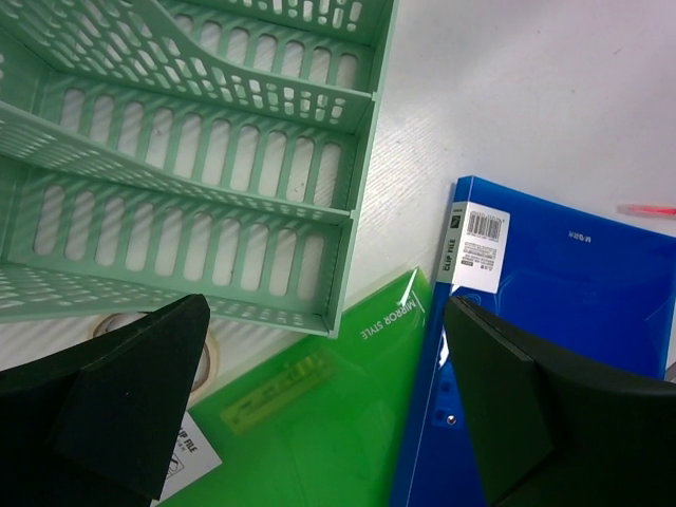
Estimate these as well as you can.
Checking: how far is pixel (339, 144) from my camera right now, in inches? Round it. 14
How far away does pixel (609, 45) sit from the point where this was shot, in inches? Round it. 15
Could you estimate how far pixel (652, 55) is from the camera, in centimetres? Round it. 39
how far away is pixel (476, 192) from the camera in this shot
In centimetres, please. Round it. 34
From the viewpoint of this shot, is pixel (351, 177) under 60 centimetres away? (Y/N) Y
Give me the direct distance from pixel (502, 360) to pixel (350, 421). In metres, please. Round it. 0.28
